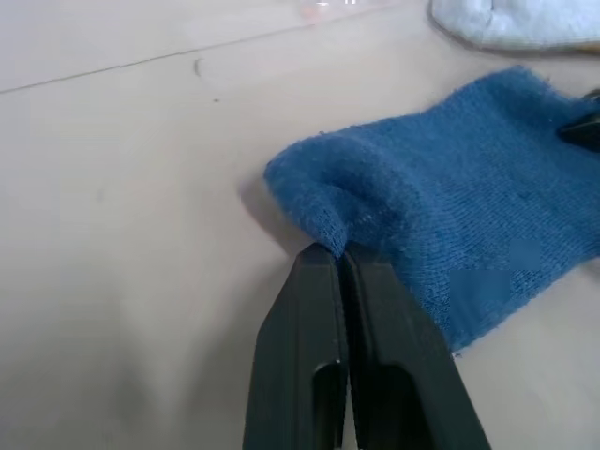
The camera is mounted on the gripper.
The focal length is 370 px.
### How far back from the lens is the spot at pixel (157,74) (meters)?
around 0.144 m

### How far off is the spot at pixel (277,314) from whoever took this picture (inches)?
around 2.7 in

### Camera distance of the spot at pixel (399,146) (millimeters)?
around 121 mm

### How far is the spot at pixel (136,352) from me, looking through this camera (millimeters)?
around 87 mm

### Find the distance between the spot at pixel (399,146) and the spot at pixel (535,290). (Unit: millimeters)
around 58 mm

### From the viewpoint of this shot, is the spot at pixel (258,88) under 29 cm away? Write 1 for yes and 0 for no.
1

